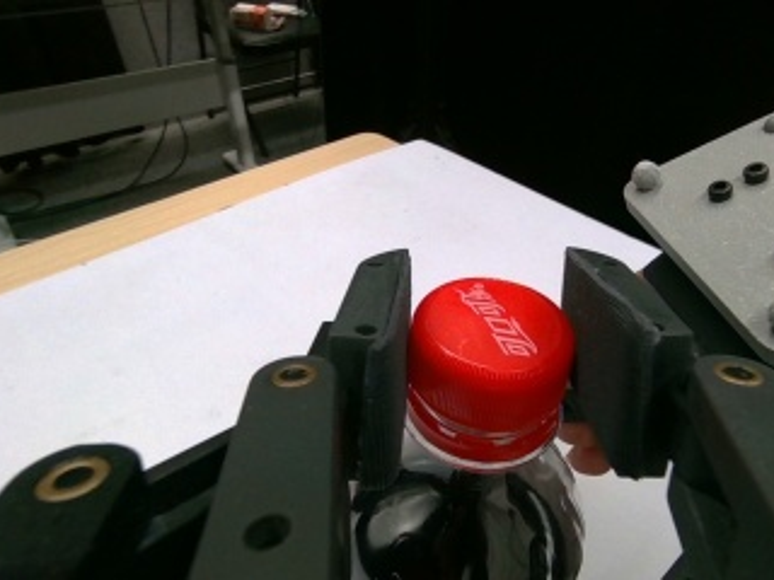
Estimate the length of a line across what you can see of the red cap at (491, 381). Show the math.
Actual size ~ 3.6 cm
Edges: (491, 279), (491, 470)
Apparent size = 470 - 279 = 191 px
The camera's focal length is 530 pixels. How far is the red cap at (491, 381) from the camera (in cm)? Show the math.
Depth = focal length * actual size / apparent size = 530 * 3.6 / 191 = 10.0 cm
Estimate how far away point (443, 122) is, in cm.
144.1
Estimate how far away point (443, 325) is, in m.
0.10
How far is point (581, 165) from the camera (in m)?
1.10
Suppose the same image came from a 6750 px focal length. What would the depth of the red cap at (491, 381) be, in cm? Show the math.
Depth = focal length * actual size / apparent size = 6750 * 3.6 / 191 = 127.2 cm
